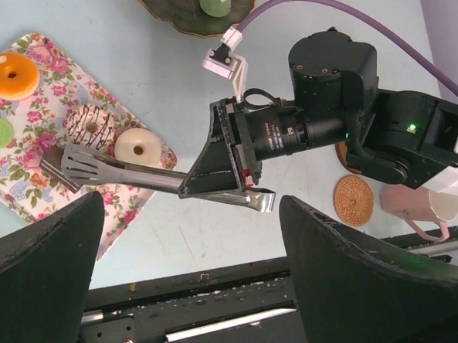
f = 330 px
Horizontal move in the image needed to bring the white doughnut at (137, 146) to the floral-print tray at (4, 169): left.
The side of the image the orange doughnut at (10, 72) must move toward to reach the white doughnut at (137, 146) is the right.
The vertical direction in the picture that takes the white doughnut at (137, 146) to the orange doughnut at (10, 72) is up.
